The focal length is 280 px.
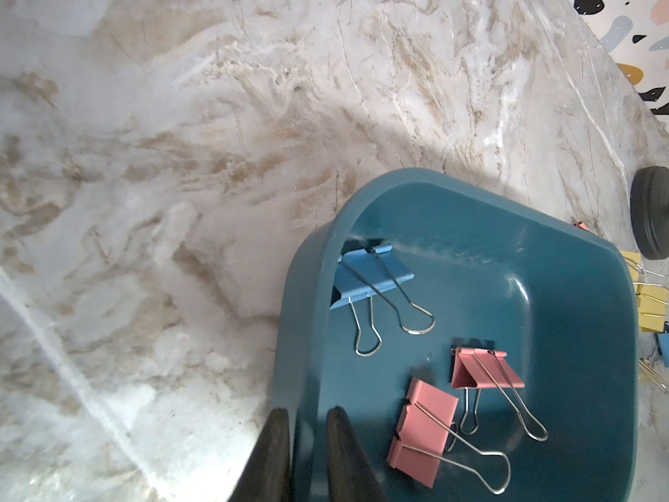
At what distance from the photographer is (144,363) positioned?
118mm

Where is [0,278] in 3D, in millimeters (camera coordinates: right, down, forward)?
(-127, 10, 96)

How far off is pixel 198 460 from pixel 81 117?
15.3 cm

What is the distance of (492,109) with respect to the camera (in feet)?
0.85

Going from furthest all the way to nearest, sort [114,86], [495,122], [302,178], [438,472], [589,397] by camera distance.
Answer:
[495,122] > [589,397] > [438,472] > [302,178] > [114,86]

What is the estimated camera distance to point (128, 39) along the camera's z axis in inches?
4.85

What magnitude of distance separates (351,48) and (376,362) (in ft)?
0.61

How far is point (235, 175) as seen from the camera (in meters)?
0.14

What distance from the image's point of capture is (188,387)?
0.414 feet

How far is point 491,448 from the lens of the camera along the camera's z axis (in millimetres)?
214

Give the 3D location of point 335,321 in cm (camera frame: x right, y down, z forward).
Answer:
(0.0, 3.8, 16.2)

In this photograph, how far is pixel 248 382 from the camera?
0.14 m

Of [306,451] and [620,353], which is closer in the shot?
[306,451]

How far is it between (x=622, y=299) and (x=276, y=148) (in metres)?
0.24

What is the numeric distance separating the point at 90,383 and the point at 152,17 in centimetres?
15.7

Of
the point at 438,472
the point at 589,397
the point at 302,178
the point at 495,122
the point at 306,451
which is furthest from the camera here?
the point at 495,122

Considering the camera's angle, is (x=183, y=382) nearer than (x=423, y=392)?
Yes

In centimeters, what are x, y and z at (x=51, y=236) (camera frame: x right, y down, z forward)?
(-11.4, -0.6, 10.5)

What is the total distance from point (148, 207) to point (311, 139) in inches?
3.70

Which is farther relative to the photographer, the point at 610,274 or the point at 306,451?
the point at 610,274

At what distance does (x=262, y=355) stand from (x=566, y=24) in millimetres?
443

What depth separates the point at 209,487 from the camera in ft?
0.42

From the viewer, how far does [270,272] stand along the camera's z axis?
0.15 m
